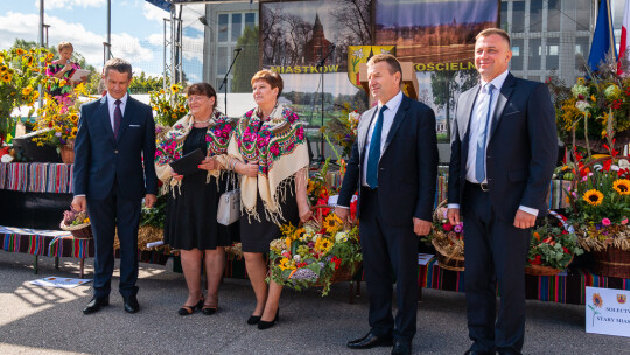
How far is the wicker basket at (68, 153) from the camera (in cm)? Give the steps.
Edges: (68, 139), (68, 164)
True span ≈ 22.8 cm
Span in pixels = 164 − 139 = 25 px
Focal length ≈ 530 px
Depth = focal length × true span / span in pixels = 530 × 22.8 / 25 = 483.4 cm
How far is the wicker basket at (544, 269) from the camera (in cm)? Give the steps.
Edges: (525, 268), (569, 264)
True span ≈ 27.4 cm
Span in pixels = √((569 − 525)² + (268 − 264)²) = 44 px
Depth = focal length × true span / span in pixels = 530 × 27.4 / 44 = 330.0 cm
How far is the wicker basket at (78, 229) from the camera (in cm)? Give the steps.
Edges: (60, 227), (91, 228)
True span ≈ 26.4 cm
Span in pixels = √((91 − 60)² + (228 − 227)²) = 31 px
Depth = focal length × true span / span in pixels = 530 × 26.4 / 31 = 451.4 cm
